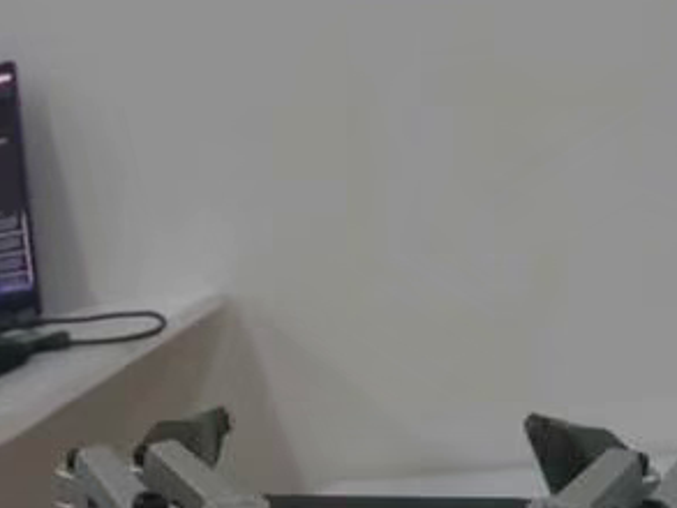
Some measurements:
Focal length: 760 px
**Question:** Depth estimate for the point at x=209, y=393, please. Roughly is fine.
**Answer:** The point at x=209, y=393 appears at a camera distance of 0.77 meters.

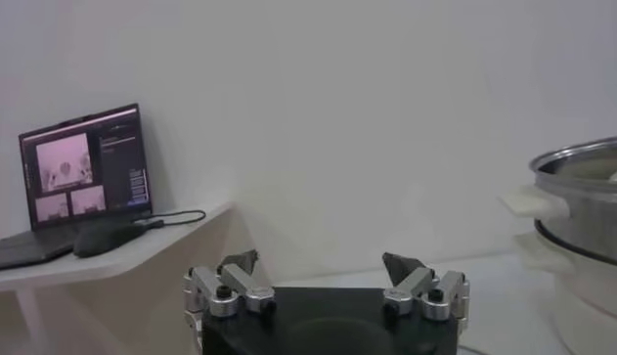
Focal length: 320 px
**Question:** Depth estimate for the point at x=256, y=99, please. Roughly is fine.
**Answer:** The point at x=256, y=99 appears at a camera distance of 0.69 meters.

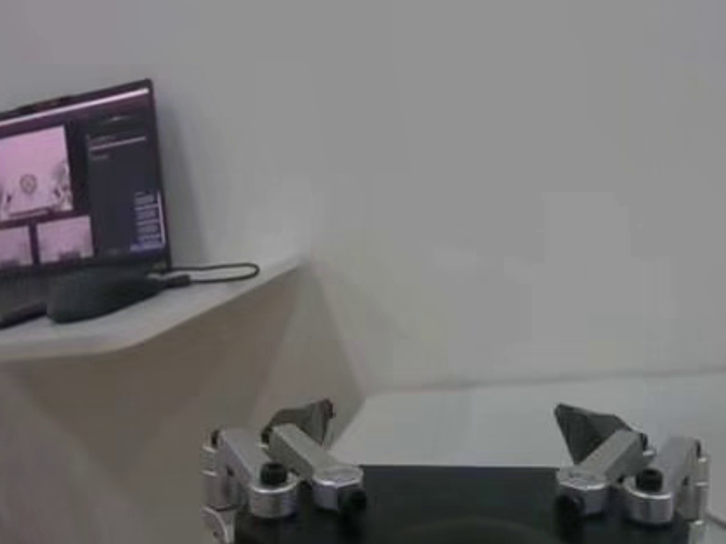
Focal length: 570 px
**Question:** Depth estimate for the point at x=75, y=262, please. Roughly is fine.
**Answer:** The point at x=75, y=262 appears at a camera distance of 0.87 meters.

